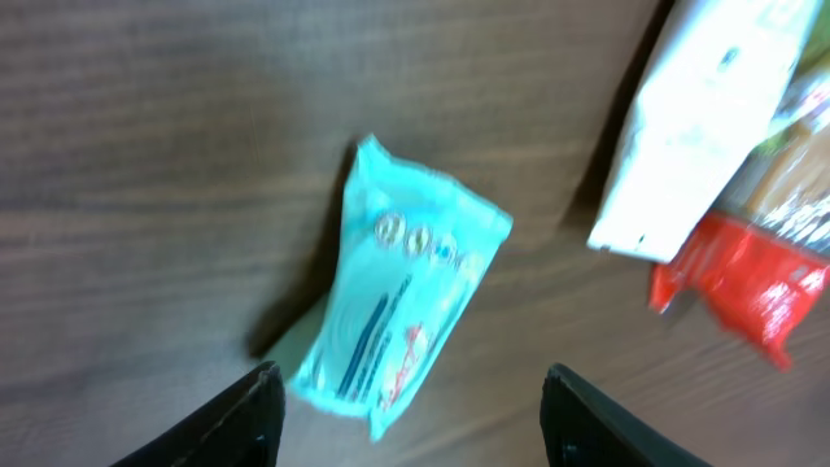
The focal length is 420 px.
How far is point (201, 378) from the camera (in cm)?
18.9
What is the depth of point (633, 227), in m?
0.218
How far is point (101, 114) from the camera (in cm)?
14.9
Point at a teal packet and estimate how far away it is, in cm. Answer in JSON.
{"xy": [424, 232], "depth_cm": 16.9}
